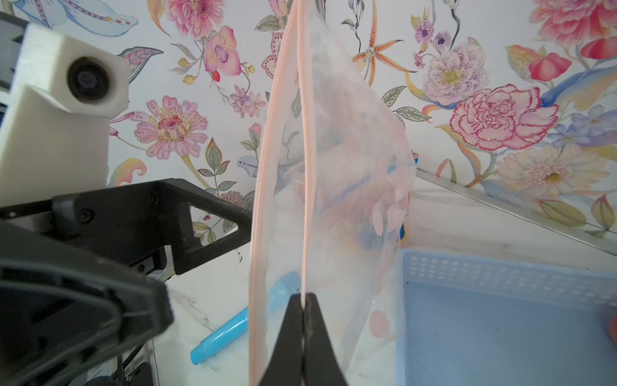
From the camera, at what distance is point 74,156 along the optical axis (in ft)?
0.362

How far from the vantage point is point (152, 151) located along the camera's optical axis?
498mm

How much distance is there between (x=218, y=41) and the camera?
1.637ft

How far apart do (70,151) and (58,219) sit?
3.2 centimetres

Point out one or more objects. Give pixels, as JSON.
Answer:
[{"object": "bag", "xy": [334, 160]}]

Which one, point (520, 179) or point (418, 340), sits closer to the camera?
point (418, 340)

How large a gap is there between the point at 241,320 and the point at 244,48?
573 mm

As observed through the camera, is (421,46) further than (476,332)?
Yes

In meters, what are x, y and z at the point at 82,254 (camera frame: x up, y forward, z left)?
(-0.020, 0.067, 0.068)

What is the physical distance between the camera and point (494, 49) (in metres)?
0.376

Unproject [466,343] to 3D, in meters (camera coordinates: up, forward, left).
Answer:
(-0.222, 0.325, -0.249)

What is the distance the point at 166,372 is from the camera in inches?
16.02

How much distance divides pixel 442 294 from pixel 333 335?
0.291m

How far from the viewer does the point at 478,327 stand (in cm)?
33.3

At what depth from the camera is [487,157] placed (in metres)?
0.466

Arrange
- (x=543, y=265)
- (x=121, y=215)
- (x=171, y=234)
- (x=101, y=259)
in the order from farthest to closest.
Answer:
(x=543, y=265)
(x=171, y=234)
(x=121, y=215)
(x=101, y=259)

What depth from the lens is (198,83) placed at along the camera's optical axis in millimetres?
506

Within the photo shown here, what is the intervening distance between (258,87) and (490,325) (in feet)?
2.181
